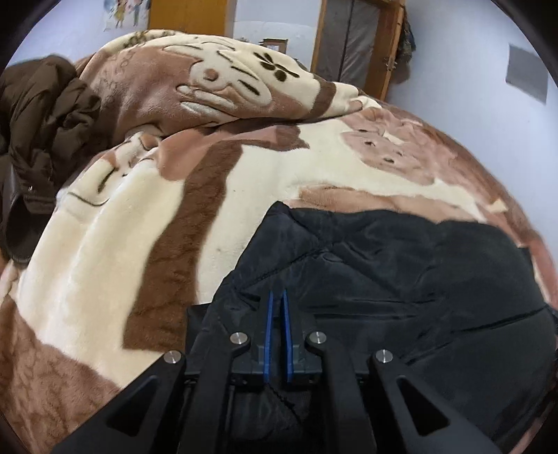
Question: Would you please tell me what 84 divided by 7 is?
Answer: 84 divided by 7 is 12.

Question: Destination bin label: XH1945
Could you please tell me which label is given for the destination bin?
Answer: XH1945

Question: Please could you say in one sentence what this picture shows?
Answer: The picture shows a dark gripper reaching toward a black padded garment on a brown-and-cream blanket in a room.

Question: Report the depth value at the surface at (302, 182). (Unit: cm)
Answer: 29.1 cm

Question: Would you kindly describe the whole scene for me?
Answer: A black padded garment lies across a soft cream-and-brown patterned blanket, with a dark brown padded item at the left edge. Dark gripper fingers with two thin blue strips reach in from the bottom. Behind the blanket are pale walls and some wooden door-like panels or frames.

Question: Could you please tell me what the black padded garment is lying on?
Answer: A patterned fleece blanket

